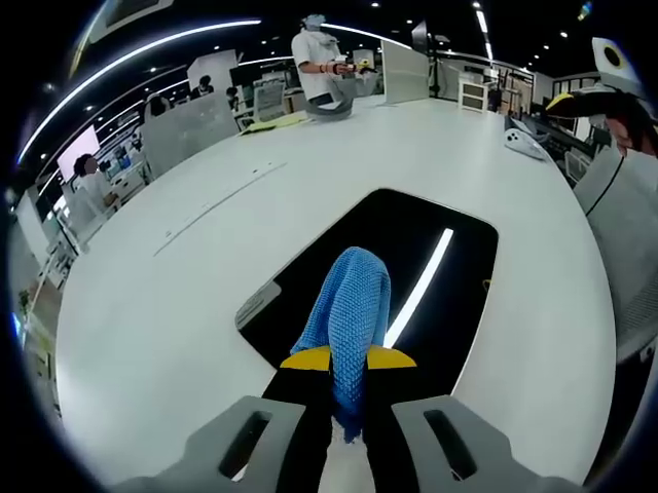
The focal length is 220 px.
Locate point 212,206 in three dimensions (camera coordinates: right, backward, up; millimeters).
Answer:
(-208, -300, 71)

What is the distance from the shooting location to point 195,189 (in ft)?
1.228

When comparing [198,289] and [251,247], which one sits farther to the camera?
[251,247]

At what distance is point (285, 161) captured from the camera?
38.8 cm

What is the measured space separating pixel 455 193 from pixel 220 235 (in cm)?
31.0

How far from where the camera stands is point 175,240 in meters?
0.250

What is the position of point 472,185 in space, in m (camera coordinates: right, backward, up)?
(0.194, -0.270, 0.098)

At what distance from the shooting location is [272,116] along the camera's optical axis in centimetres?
217.8

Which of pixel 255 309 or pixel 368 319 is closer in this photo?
pixel 368 319

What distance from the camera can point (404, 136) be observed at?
452 millimetres

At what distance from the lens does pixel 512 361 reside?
105mm

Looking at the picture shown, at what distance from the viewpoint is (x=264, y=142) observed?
1.791 feet

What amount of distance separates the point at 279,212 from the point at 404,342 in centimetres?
20.8

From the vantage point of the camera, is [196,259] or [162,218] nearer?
[196,259]

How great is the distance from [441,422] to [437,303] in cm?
10.8

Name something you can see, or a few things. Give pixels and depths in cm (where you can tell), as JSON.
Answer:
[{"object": "dark mirror", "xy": [432, 241]}, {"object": "blue cleaning cloth", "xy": [351, 314], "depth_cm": 10.6}]

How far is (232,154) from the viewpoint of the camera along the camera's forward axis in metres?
0.512

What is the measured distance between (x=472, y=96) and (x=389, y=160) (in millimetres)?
1182
